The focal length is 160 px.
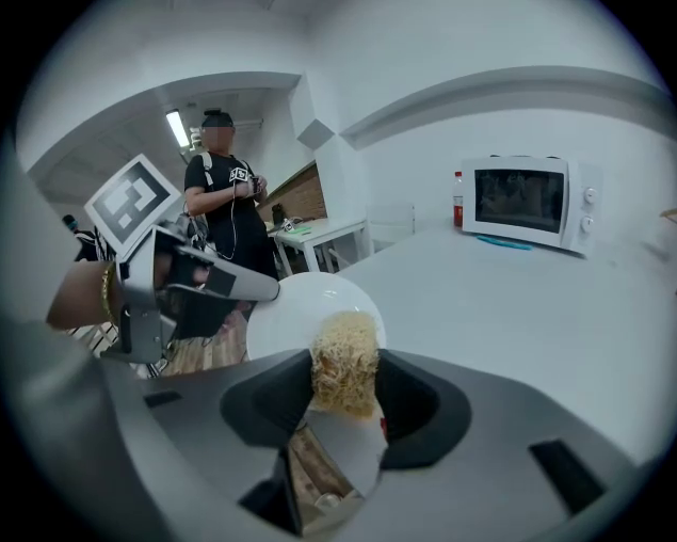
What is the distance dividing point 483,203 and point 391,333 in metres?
0.513

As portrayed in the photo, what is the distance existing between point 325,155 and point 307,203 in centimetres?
107.2

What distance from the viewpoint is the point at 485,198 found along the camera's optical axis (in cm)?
36.5

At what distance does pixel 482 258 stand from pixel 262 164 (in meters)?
3.938

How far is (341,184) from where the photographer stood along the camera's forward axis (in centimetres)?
131.4

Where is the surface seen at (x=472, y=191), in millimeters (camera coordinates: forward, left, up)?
(388, -424, 253)

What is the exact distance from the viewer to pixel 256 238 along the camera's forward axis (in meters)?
0.820

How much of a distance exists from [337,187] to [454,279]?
1.380m

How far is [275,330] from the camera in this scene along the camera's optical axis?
0.161 meters

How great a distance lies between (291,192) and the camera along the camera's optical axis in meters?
2.599

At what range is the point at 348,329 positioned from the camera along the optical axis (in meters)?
0.101

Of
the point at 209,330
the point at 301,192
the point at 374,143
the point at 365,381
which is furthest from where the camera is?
the point at 301,192

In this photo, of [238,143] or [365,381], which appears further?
[238,143]

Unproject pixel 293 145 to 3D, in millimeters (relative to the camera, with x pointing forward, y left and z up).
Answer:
(1810, 610, 1687)

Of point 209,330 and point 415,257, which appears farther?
point 415,257

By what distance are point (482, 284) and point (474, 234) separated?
0.351 meters

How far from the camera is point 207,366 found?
105.9 centimetres

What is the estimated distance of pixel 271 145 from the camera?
229.9cm

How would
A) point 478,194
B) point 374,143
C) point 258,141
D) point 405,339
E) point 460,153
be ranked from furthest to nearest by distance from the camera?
1. point 258,141
2. point 374,143
3. point 460,153
4. point 478,194
5. point 405,339

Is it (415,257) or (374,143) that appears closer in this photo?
(415,257)

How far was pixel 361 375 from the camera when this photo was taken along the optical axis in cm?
8.6

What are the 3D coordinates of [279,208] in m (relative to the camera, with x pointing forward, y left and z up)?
(3.163, 1.237, 1.313)

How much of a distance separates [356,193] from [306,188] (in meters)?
1.180
